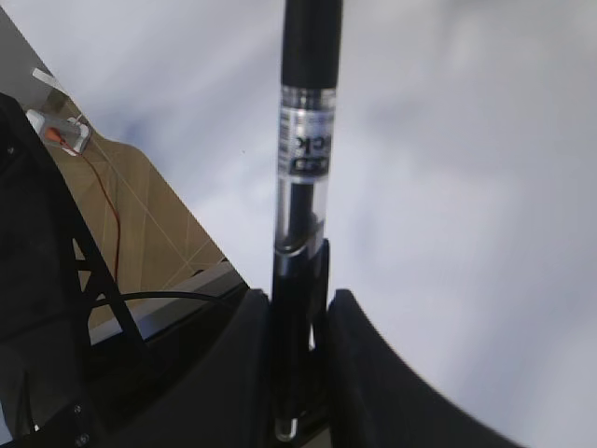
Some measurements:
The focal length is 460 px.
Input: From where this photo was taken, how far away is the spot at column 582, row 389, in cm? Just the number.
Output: 30.3
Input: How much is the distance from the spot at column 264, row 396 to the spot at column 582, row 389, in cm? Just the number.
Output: 29.8
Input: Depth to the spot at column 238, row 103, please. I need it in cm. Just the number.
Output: 41.8
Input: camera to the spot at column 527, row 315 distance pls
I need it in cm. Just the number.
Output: 31.9
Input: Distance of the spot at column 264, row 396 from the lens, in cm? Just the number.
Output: 9.1
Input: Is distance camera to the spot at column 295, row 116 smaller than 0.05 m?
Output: No.
